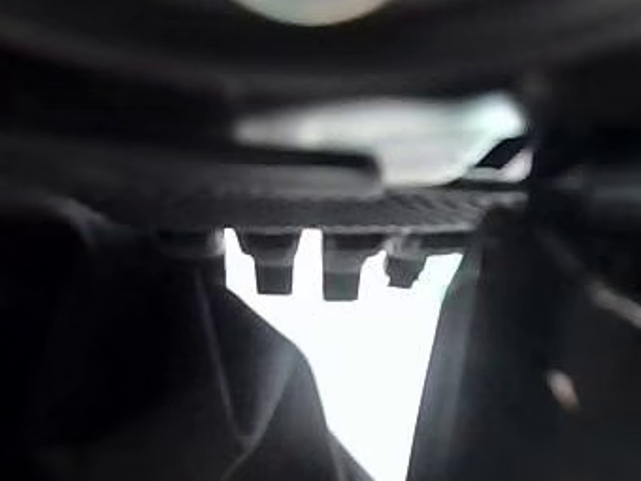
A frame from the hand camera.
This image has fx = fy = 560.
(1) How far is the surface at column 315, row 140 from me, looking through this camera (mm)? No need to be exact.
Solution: 64 mm
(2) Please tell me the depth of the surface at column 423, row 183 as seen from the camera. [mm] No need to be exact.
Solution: 69 mm
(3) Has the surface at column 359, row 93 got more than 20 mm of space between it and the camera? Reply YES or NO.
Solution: YES
